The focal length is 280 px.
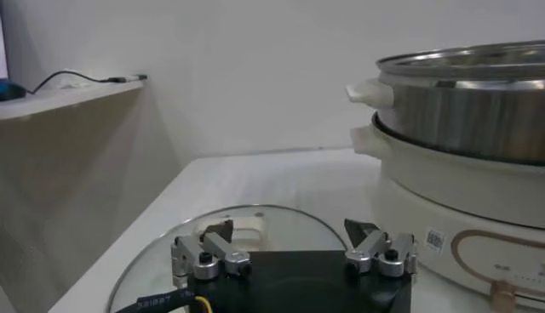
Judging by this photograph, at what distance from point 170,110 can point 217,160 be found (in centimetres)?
17.1

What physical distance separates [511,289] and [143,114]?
2.440 feet

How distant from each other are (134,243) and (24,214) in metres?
0.680

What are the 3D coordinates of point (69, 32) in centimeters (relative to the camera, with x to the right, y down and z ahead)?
(-48.6, -29.8, 65.3)

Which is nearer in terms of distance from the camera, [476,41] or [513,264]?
[513,264]

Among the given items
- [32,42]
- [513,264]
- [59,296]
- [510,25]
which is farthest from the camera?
[59,296]

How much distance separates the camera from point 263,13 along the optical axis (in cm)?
60.4

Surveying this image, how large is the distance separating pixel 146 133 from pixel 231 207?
15.18 inches

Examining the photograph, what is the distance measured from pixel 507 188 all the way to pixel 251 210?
32.9cm

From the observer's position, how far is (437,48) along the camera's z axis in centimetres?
59.7

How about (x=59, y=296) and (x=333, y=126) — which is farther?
(x=59, y=296)

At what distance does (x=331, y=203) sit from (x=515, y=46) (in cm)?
34.2

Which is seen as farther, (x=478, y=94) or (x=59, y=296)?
(x=59, y=296)

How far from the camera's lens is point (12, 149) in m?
0.750

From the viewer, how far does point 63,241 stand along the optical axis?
848 millimetres

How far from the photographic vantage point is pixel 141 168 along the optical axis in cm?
75.0

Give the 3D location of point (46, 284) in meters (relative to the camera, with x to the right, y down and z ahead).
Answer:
(-0.753, 0.412, 0.912)

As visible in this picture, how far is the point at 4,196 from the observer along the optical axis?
804 millimetres

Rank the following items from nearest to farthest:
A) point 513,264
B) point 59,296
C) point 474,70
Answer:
point 474,70 → point 513,264 → point 59,296

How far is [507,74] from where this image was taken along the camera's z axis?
195mm

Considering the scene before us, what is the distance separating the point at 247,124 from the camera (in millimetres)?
694

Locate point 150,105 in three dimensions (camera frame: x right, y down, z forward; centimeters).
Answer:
(-31.1, -13.5, 69.4)

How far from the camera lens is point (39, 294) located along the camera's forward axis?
93.1 cm
